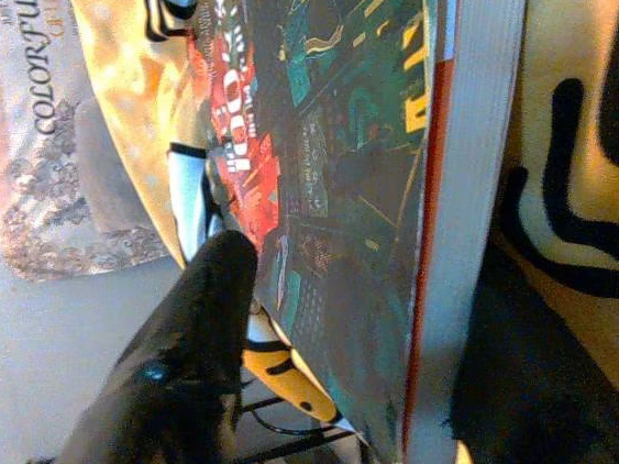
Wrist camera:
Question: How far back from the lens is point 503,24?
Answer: ~6.5cm

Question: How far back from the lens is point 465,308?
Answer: ~7.4cm

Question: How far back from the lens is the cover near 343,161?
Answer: ~9.7cm

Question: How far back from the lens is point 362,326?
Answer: ~9.9cm

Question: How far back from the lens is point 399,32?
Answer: ~7.0cm

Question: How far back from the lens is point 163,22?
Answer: ~24.0cm

